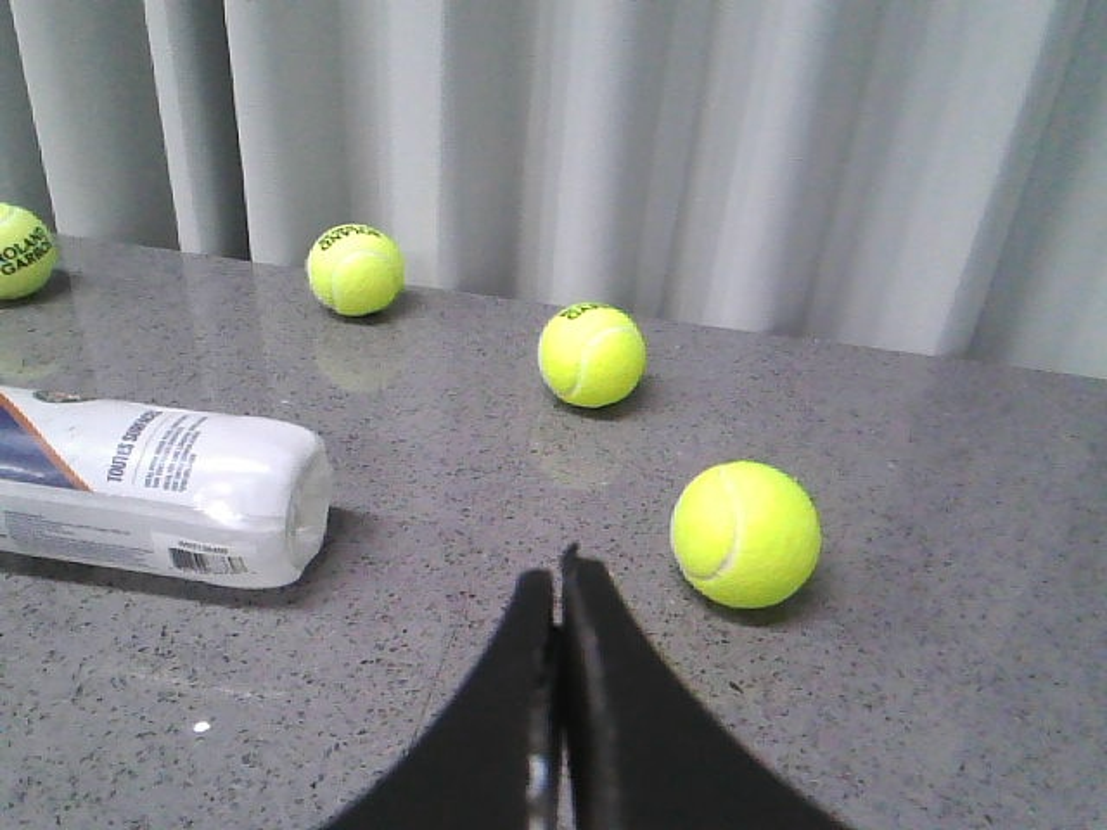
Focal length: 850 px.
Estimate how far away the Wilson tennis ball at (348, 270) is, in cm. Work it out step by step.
True span ≈ 6.8 cm
Edges: (307, 270), (403, 270)
Apparent span = 403 − 307 = 96 px
Depth = focal length × true span ÷ apparent span = 850 × 6.8 ÷ 96 = 60.2 cm
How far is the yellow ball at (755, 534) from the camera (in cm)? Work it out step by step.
True span ≈ 6.6 cm
Edges: (671, 534), (820, 534)
Apparent span = 820 − 671 = 149 px
Depth = focal length × true span ÷ apparent span = 850 × 6.6 ÷ 149 = 37.7 cm
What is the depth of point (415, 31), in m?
0.602
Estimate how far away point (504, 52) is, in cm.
61.8
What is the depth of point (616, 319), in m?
0.523
